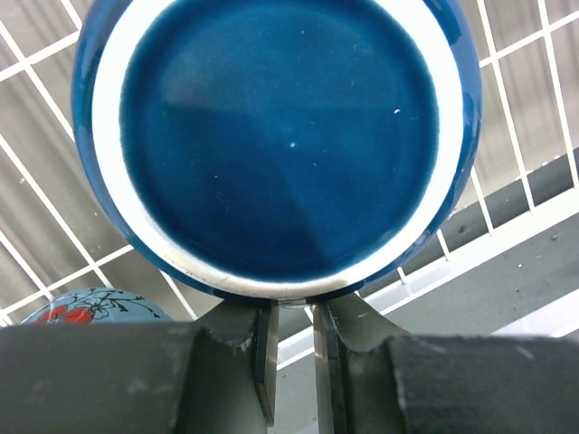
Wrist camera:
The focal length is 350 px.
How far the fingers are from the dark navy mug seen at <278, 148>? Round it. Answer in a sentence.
The Euclidean distance from the gripper fingertips to the dark navy mug seen at <278, 148> is 7 cm.

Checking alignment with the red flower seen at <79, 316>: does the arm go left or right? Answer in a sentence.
With the gripper as reference, the red flower seen at <79, 316> sits to the left.

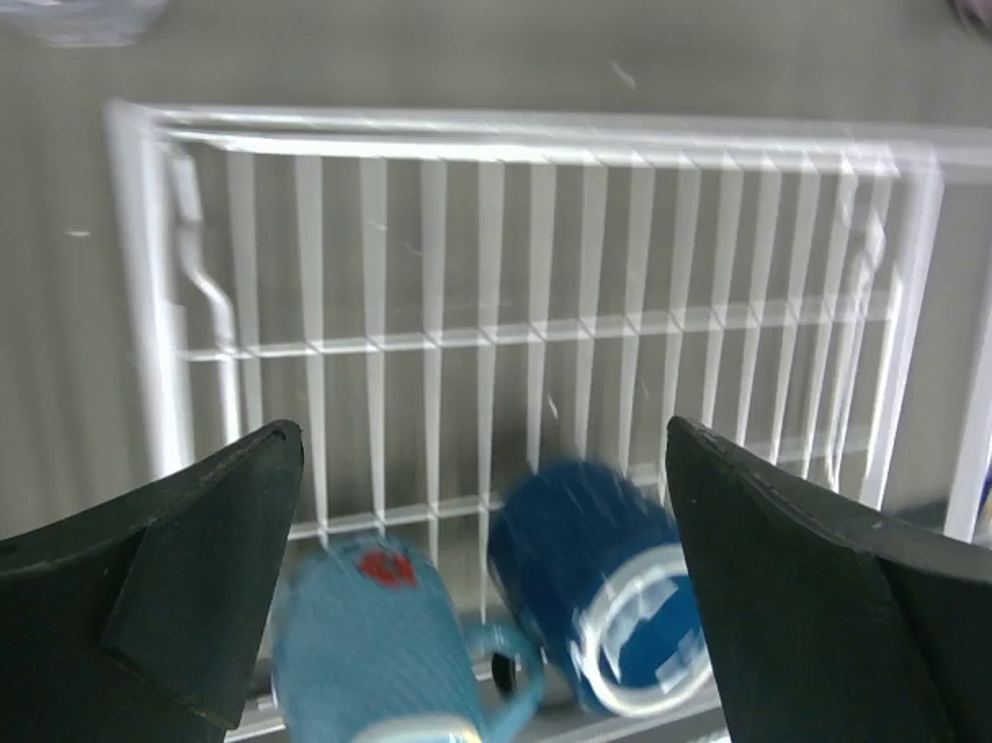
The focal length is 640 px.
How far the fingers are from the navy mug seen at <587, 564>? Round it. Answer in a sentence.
The Euclidean distance from the gripper fingertips to the navy mug seen at <587, 564> is 13 cm.

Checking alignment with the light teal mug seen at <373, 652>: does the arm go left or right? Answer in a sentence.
With the gripper as reference, the light teal mug seen at <373, 652> sits to the left.

